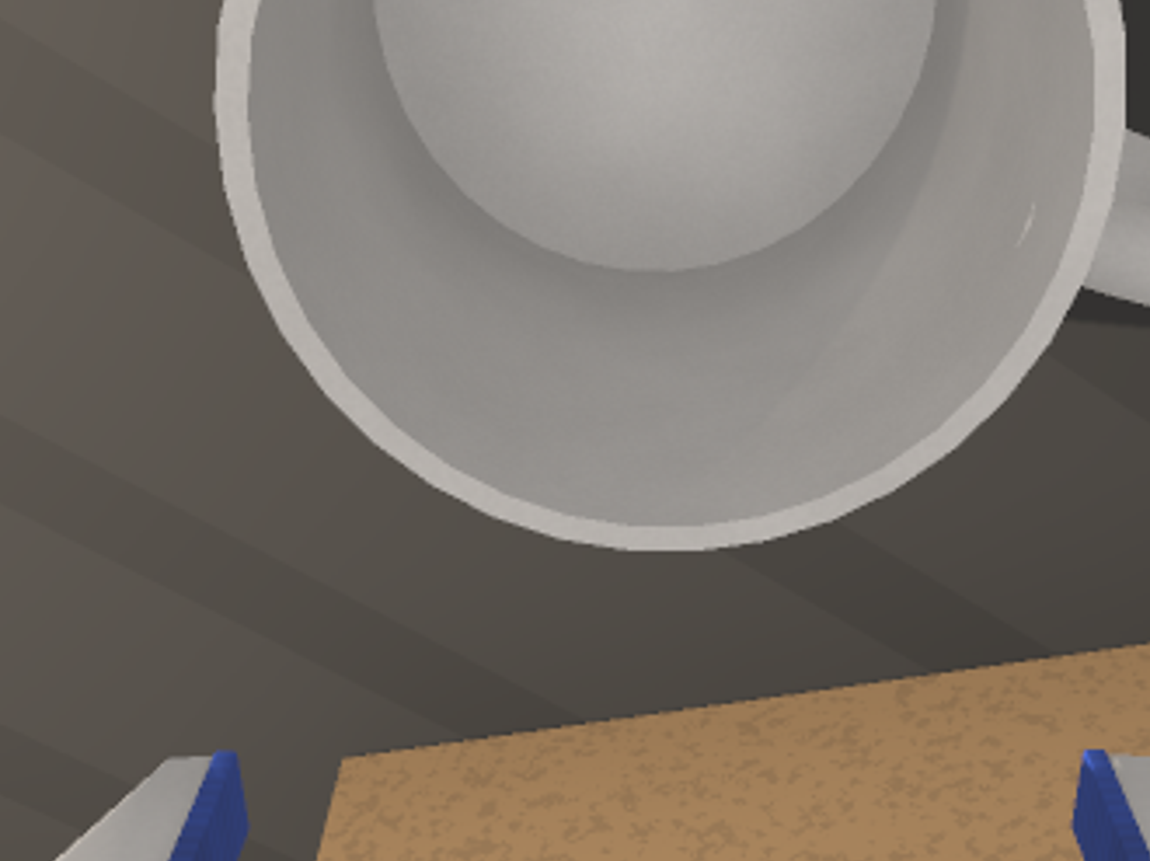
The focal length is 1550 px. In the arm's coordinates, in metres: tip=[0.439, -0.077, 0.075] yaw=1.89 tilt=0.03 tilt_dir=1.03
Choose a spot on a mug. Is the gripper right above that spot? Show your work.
Mug: at (698, 210)
Spot straight below the gripper: (642, 286)
Offset right in the image: about 0.009 m
Offset up in the image: about 0.014 m
Image right, in the arm's axes = (cos(yaw), sin(yaw)) = (cos(1.89), sin(1.89)) = (-0.314, 0.949)
Image up, in the arm's axes = (-sin(yaw), cos(yaw)) = (-0.949, -0.314)
Move = offset right * image right + offset up * image up = 0.009 * (-0.314, 0.949) + 0.014 * (-0.949, -0.314) = (-0.016, 0.004) m
New position = tip + move = (0.439, -0.077) + (-0.016, 0.004) = (0.423, -0.073) m
Length of the move = sqrt((-0.016)^2 + 0.004^2) = 0.016 m
Lined up (within 0.02 m)? 0.016 < 0.02, so yes
